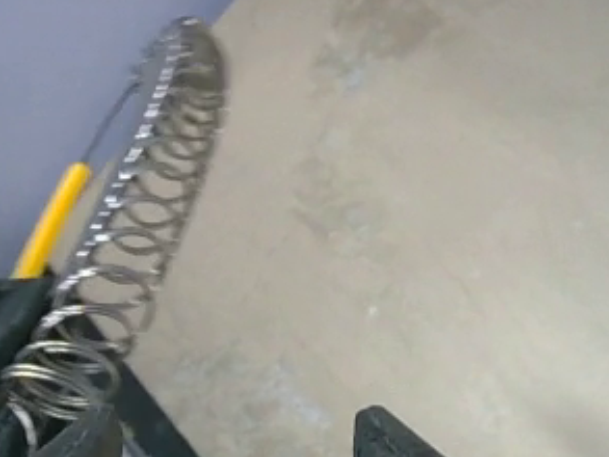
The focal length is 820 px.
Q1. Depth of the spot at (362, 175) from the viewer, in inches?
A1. 21.3 inches

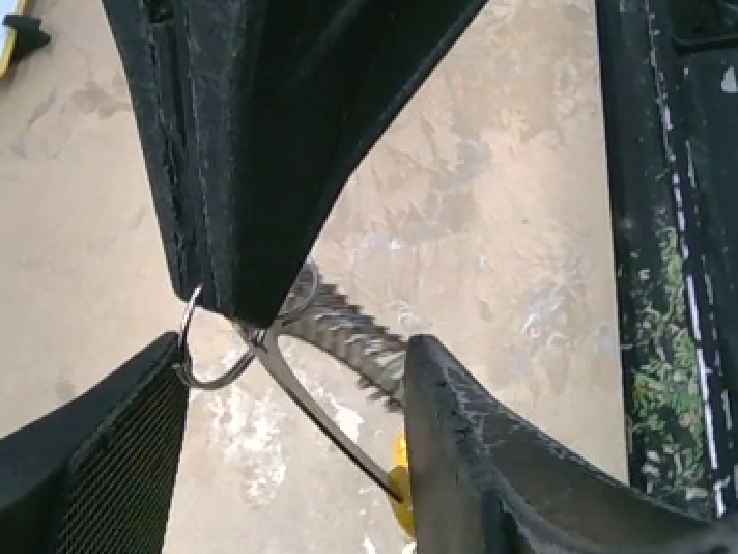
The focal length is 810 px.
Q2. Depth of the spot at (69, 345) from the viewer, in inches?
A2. 20.5 inches

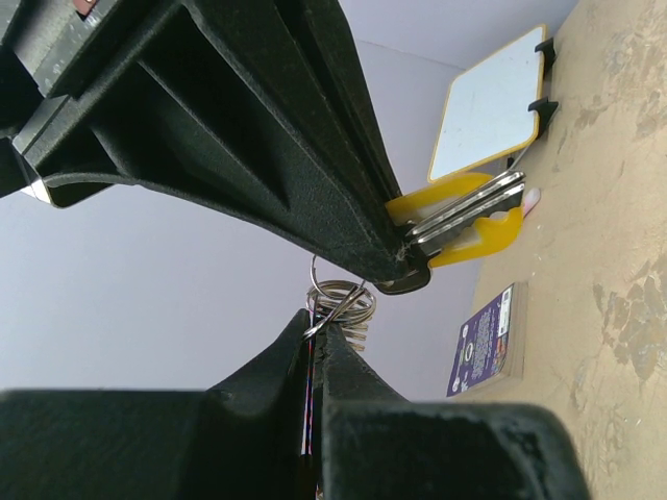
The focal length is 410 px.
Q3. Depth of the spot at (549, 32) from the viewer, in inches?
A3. 30.5 inches

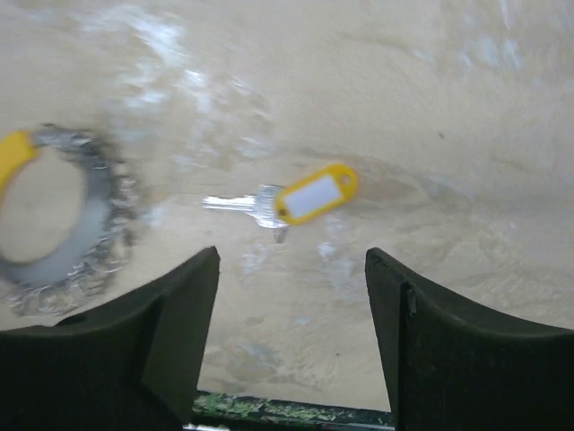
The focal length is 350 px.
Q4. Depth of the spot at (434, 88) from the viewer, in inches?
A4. 6.6 inches

